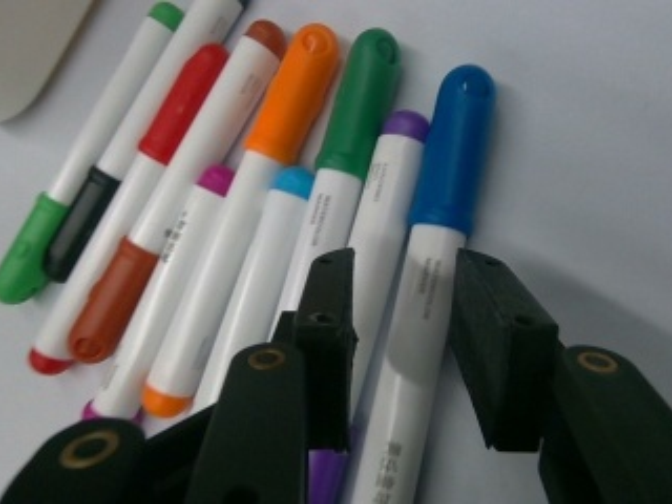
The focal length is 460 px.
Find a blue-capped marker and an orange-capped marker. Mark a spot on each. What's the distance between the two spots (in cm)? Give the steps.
Blue-capped marker: at (442, 215), depth ≈ 12.5 cm
Orange-capped marker: at (299, 89), depth ≈ 15.1 cm
Offset in the image plane ≈ 6.1 cm
Depth offset = 15.1 - 12.5 = 2.6 cm
Total distance = sqrt(offset in the image plane^2 + depth offset^2) = sqrt(6.1^2 + 2.6^2) = 6.6 cm
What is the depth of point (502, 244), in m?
0.127
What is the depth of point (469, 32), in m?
0.140
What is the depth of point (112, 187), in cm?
17.7
